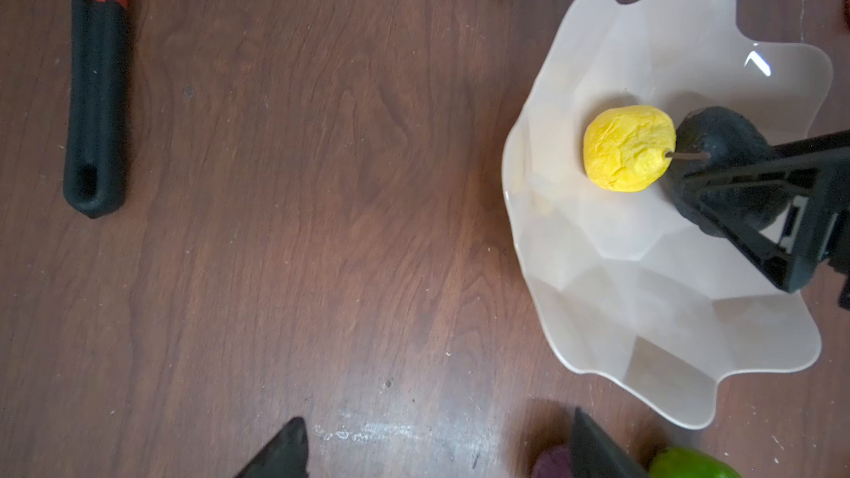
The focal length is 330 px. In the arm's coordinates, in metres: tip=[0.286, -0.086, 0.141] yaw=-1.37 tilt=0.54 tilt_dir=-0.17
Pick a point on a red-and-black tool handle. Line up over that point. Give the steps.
Red-and-black tool handle: pixel (93, 174)
Where the gripper would land: (397, 327)
Gap right in the picture ≈ -0.167 m
Gap up in the picture ≈ 0.088 m
Picture right, in the arm's axes = (cos(yaw), sin(yaw)) = (cos(-1.37), sin(-1.37)) = (0.199, -0.980)
Picture up, in the arm's axes = (-sin(yaw), cos(yaw)) = (0.980, 0.199)
Move = gap right × picture right + gap up × picture up = -0.167 × (0.199, -0.980) + 0.088 × (0.980, 0.199) = (0.053, 0.181) m
Target = tip + move = (0.286, -0.086) + (0.053, 0.181) = (0.339, 0.095) m
Distance to move = √(0.053² + 0.181²) = 0.189 m
Lined up to begin with (within 0.02 m)? 0.189 ≥ 0.02, so no
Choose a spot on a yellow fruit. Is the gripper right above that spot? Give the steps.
Yellow fruit: pixel (630, 138)
Where the gripper would land: (397, 327)
Gap right in the picture ≈ 0.153 m
Gap up in the picture ≈ 0.118 m
Picture right, in the arm's axes = (cos(yaw), sin(yaw)) = (cos(-1.37), sin(-1.37)) = (0.199, -0.980)
Picture up, in the arm's axes = (-sin(yaw), cos(yaw)) = (0.980, 0.199)
Move = gap right × picture right + gap up × picture up = 0.153 × (0.199, -0.980) + 0.118 × (0.980, 0.199) = (0.146, -0.126) m
Target = tip + move = (0.286, -0.086) + (0.146, -0.126) = (0.432, -0.212) m
Distance to move = √(0.146² + (-0.126)²) = 0.193 m
Lined up (within 0.02 m)? 0.193 ≥ 0.02, so no
